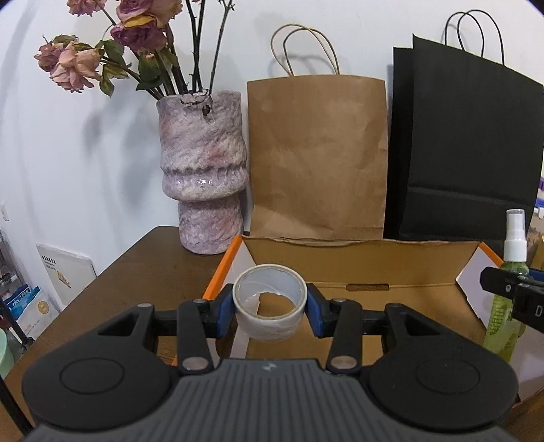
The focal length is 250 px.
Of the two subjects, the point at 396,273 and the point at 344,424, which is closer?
the point at 344,424

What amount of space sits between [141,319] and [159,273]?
0.290m

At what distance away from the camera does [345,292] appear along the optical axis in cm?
29.9

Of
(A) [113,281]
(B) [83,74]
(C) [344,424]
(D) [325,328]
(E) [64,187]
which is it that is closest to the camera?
(C) [344,424]

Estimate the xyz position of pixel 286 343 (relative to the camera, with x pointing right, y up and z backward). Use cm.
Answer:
(1.6, -11.6, -23.5)

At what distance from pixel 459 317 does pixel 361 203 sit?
0.208 metres

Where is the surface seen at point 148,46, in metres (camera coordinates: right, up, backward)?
(-0.138, 0.203, -0.208)

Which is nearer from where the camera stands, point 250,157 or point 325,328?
point 325,328

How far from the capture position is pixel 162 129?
0.308 meters

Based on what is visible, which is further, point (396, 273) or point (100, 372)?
point (396, 273)

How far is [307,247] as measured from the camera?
0.291 meters

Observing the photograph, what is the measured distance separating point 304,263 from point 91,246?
0.663 m

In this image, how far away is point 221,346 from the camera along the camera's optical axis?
0.187 meters

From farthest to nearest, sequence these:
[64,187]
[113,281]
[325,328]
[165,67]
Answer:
1. [64,187]
2. [113,281]
3. [165,67]
4. [325,328]

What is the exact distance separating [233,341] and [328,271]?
0.148 m

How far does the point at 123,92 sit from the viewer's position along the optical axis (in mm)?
412

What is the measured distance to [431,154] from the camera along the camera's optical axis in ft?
0.850

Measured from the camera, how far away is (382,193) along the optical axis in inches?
13.08

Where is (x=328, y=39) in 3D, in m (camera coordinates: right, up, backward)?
(0.091, 0.296, -0.312)

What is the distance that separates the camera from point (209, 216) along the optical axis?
1.195ft

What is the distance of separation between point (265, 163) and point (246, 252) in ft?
0.484

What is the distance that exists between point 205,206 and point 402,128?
0.296 metres

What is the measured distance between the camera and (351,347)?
0.067 m
